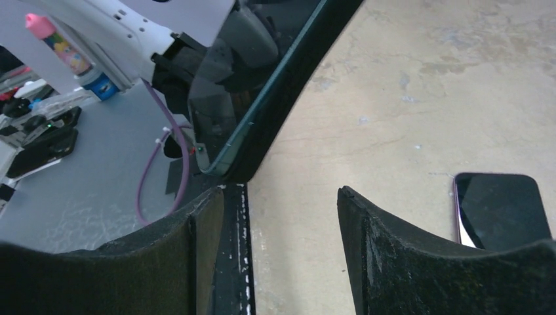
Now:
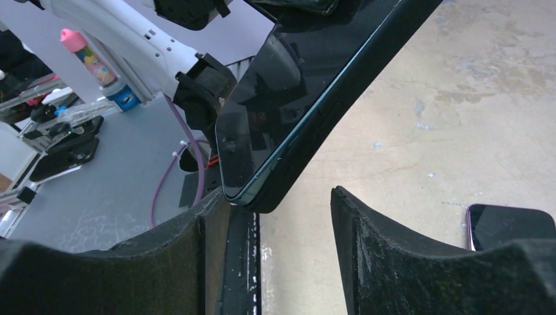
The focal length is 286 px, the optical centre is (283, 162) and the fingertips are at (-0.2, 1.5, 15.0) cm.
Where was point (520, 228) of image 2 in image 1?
[504, 192]
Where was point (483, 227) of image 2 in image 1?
[470, 195]
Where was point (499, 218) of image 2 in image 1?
[485, 185]
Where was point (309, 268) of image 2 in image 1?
[300, 246]
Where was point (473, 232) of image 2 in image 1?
[460, 200]
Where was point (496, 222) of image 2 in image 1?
[482, 189]
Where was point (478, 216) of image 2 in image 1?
[466, 186]
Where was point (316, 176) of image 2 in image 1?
[303, 154]
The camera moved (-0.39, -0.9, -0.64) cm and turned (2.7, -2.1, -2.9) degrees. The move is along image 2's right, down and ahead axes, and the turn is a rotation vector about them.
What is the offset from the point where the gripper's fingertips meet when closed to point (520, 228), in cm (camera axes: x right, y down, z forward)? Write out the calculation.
In image 1: (504, 192)
Lens distortion: small
Without the rotation = (504, 192) rotated by (-2.7, 2.1, 2.9) degrees = (521, 219)
Shift in y = 219 - 228 = -9 px, too small to triangulate
Depth by eye ≈ 27.1 cm
Right of the camera ≈ 22.8 cm
Down from the camera ≈ 6.3 cm
From the fingertips = (right, down, depth) - fingertips = (22.8, 6.3, 27.1) - (-0.2, 1.5, 15.0) = (23.0, 4.8, 12.1) cm
Between the fingers? no
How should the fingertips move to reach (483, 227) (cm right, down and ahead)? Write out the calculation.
In image 1: (470, 195)
Lens distortion: small
Without the rotation = (470, 195) rotated by (-2.7, 2.1, 2.9) degrees = (484, 220)
Shift in y = 220 - 227 = -7 px, too small to triangulate
Depth by eye ≈ 28.2 cm
Right of the camera ≈ 20.0 cm
Down from the camera ≈ 6.5 cm
From the fingertips = (right, down, depth) - fingertips = (20.0, 6.5, 28.2) - (-0.2, 1.5, 15.0) = (20.2, 5.0, 13.2) cm
Between the fingers? no
